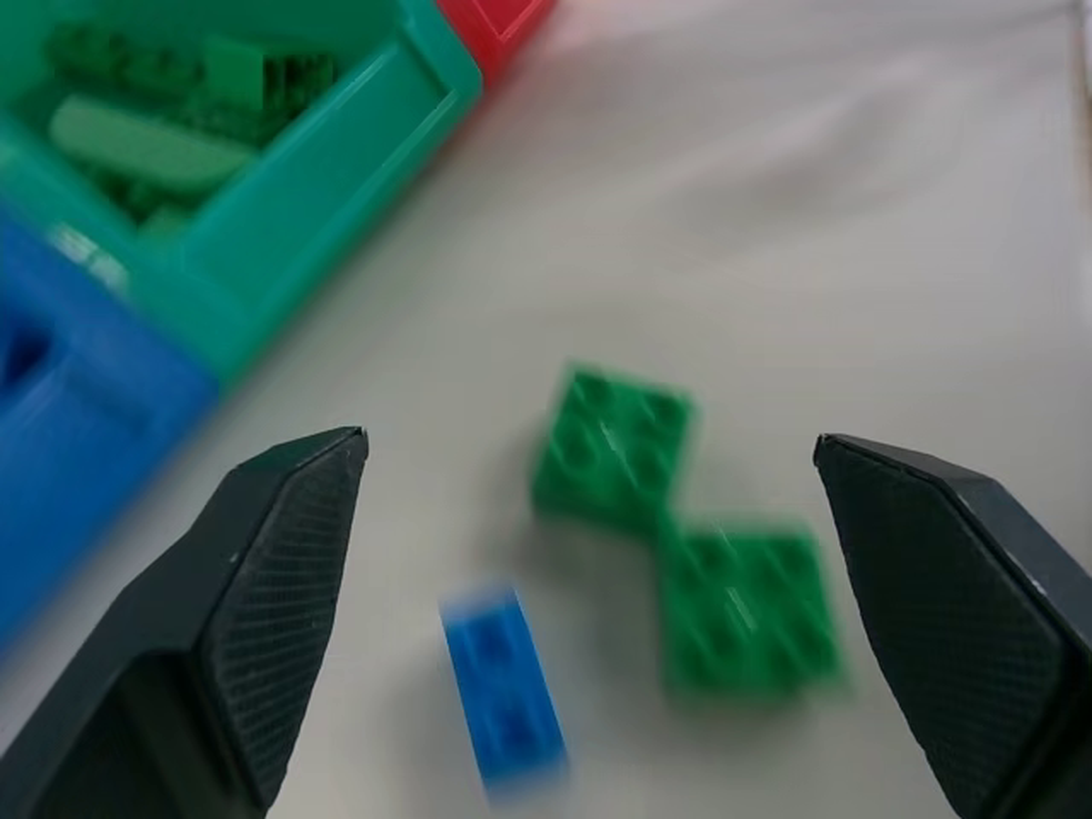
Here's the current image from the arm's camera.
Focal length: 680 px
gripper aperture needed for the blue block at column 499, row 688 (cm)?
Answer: 1.6cm
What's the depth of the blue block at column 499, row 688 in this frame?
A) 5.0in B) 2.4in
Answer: A)
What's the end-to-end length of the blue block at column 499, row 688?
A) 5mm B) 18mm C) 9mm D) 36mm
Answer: D)
